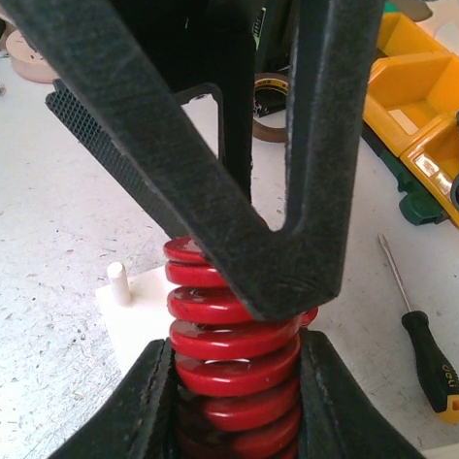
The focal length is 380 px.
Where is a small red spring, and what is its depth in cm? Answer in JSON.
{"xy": [240, 406], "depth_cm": 7.6}
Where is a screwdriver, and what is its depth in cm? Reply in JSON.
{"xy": [440, 383], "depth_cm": 31.6}
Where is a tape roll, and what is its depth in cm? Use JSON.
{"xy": [274, 81], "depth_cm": 51.4}
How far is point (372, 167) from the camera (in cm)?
49.8
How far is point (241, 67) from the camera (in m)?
0.124
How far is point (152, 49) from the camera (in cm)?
11.6
